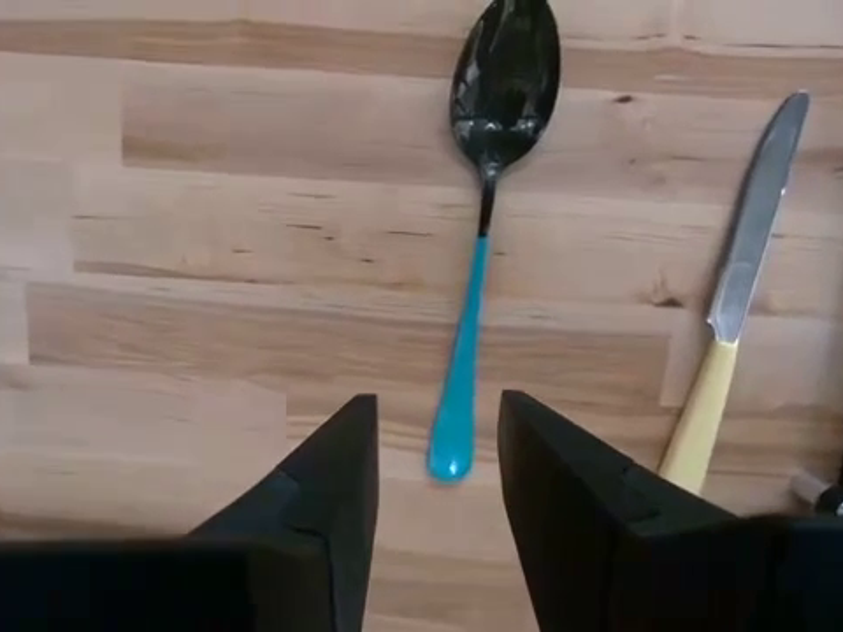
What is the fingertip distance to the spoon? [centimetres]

16.3 centimeters

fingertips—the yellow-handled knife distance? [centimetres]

19.9 centimeters

